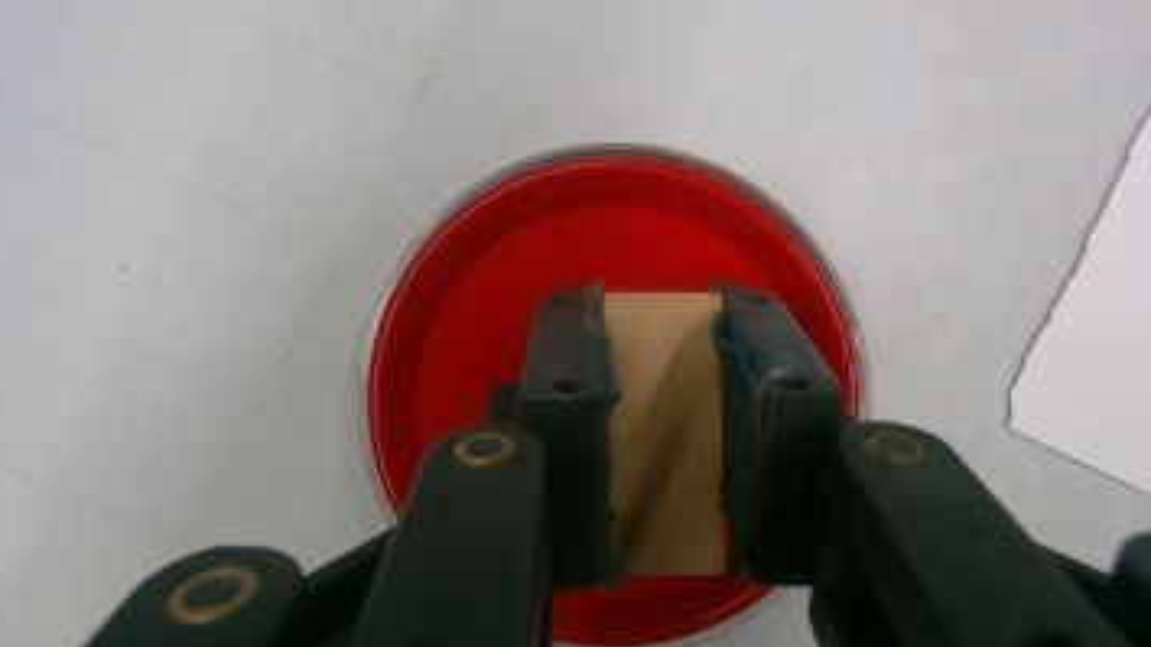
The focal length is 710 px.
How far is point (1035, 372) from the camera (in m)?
0.119
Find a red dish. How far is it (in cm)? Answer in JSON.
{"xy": [625, 219], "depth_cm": 10.8}
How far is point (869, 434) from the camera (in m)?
0.074
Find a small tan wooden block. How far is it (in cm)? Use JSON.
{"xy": [668, 414], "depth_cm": 9.2}
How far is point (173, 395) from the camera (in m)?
0.124
